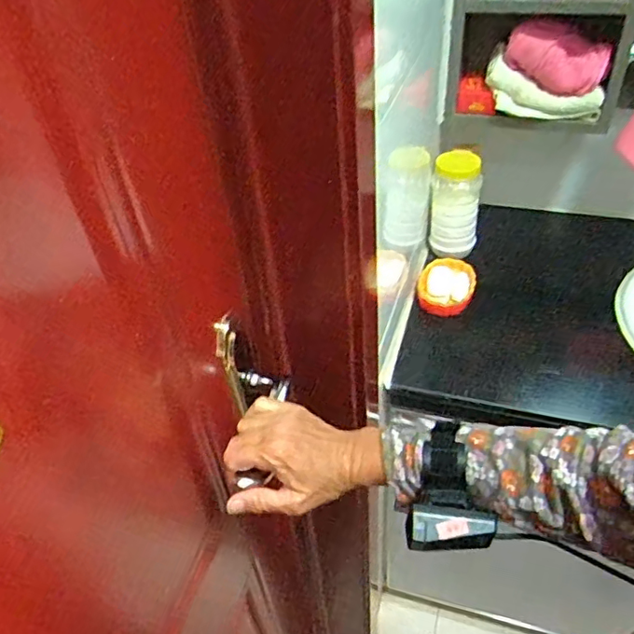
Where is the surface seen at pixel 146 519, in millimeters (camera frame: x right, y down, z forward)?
(-397, 473, 1318)

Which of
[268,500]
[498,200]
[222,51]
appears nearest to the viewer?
[222,51]

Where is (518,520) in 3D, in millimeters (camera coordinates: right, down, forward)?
(163, 164, 455)

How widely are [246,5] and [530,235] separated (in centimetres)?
93.1

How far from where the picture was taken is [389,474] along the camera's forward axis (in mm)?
482

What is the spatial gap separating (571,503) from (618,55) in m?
0.71

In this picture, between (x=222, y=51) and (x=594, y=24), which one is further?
(x=594, y=24)

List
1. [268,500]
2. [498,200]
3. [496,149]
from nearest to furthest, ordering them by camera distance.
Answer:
[268,500], [496,149], [498,200]

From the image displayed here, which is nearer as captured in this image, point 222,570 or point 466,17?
point 466,17

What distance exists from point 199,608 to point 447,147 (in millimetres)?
1203

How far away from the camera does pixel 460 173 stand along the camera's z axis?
94.5 cm

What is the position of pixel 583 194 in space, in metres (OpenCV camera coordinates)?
(0.496, -0.228, 1.052)

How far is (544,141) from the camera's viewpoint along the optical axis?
95.6cm

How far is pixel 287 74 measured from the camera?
0.41 m

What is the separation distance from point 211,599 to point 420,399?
2.962 feet

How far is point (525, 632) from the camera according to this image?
4.220 feet

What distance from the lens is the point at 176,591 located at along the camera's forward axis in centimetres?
135.9

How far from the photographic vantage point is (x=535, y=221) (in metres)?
1.16

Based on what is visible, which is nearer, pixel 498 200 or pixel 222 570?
pixel 498 200

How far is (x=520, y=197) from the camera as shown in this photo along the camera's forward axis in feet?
3.65

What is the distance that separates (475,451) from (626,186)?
0.78 meters

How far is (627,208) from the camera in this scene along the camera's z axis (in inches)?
42.28

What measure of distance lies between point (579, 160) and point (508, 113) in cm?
16.8
